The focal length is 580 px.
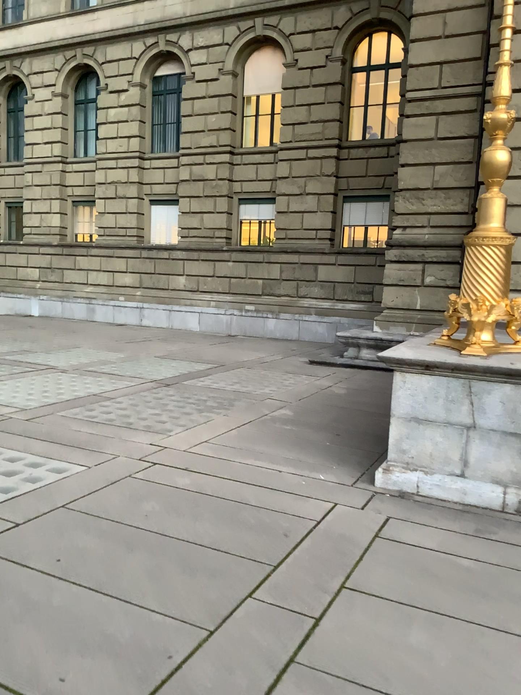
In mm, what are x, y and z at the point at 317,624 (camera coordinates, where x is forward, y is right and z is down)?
(2848, 287, 1406)

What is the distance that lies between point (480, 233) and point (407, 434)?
5.87ft

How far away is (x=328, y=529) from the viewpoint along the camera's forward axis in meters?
3.96

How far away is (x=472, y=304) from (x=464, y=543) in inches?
77.0

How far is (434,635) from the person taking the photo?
9.21 feet

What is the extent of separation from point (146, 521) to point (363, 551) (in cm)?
145

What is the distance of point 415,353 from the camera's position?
15.6ft

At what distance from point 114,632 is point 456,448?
3040mm

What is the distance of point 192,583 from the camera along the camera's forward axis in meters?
3.15

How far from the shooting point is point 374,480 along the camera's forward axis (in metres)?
4.86

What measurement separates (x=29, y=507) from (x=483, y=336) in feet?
12.2

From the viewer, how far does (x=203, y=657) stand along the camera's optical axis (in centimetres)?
255

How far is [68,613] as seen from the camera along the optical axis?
9.22 feet

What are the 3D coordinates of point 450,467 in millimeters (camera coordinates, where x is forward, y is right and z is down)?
(4688, 1554, 1034)

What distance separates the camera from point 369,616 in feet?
9.66

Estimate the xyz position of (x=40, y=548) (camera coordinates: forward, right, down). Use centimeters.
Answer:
(346, -131, 125)

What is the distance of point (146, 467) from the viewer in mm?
4922
